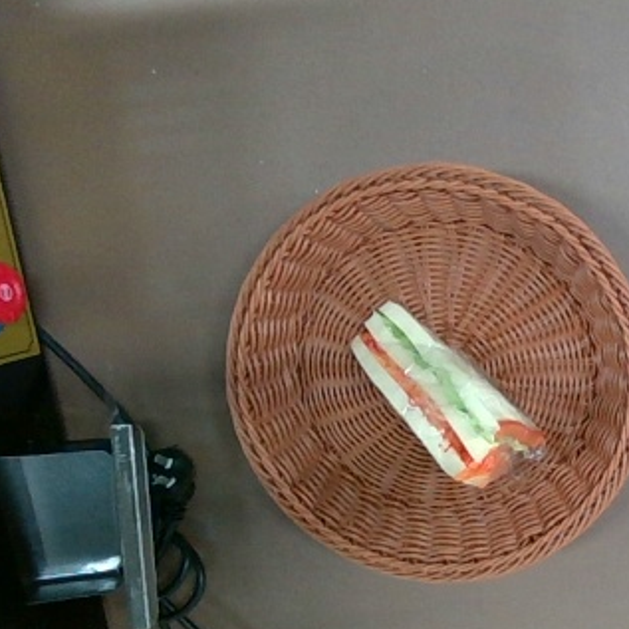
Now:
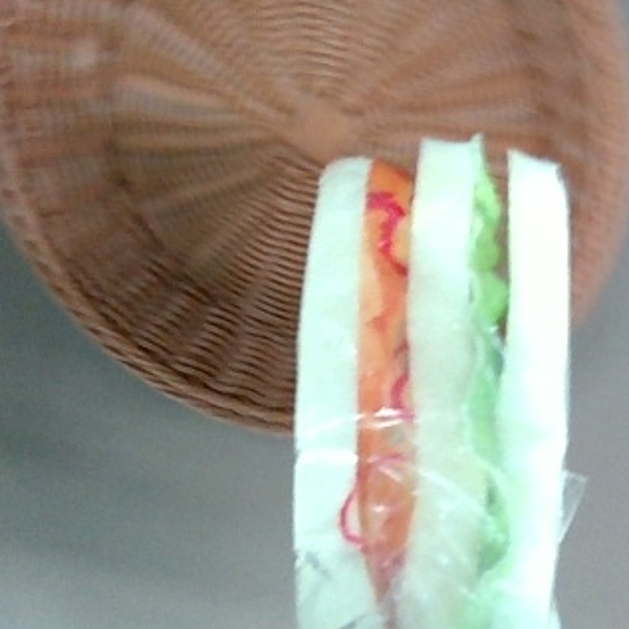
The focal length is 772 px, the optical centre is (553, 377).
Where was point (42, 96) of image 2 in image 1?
[272, 414]
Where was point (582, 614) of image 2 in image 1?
out of view
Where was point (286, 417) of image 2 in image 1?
[477, 565]
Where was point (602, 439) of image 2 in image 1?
out of view
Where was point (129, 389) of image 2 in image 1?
[365, 585]
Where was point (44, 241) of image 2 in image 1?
[298, 502]
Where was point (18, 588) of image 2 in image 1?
out of view
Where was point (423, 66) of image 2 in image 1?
[491, 307]
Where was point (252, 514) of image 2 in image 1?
out of view
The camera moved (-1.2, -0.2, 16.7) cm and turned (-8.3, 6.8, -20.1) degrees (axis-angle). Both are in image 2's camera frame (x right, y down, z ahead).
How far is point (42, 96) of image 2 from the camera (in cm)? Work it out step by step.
Same point in image 1: (272, 414)
Lens distortion: small
With the camera's turn undone = (272, 414) rotated by (8.3, -6.8, 20.1) degrees = (185, 181)
Parallax in x = 185 - 42 = 143 px
Pixels from centre = 185 - 553 = -368 px
Depth = (focal length * move right - pixels from centre * move ahead) / parallax = (772 * (-1.2) - (-368) * 16.7) / 143 = (-926.4 - (-6145.6)) / 143 = 5219.2 / 143 = 36.5 cm
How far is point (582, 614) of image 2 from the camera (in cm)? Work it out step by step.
Same point in image 1: out of view, so can't triangulate
Estimated depth ~ 50.4 cm
